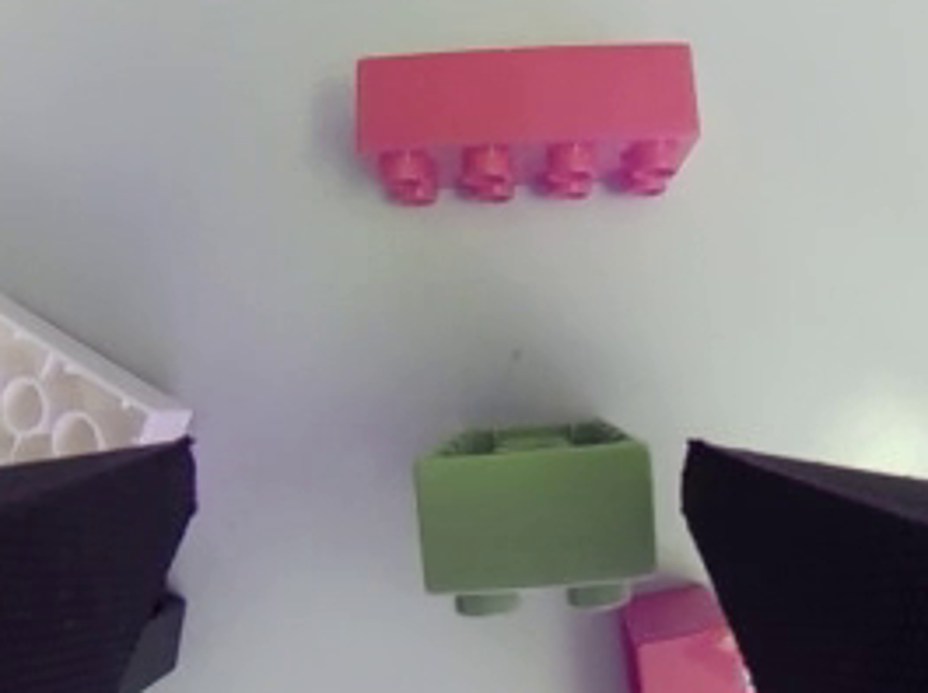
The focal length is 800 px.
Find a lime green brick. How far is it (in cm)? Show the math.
Position in the image: (530, 491)
Opposite edges: (421, 526), (652, 508)
Size in the image = sqrt((652 - 421)^2 + (526 - 508)^2) = 232 px
Real size ≈ 3.1 cm
Depth = focal length * real size / size in the image = 800 * 3.1 / 232 = 10.7 cm
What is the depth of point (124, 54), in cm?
18.8
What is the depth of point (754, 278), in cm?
16.3
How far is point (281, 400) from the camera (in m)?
0.170
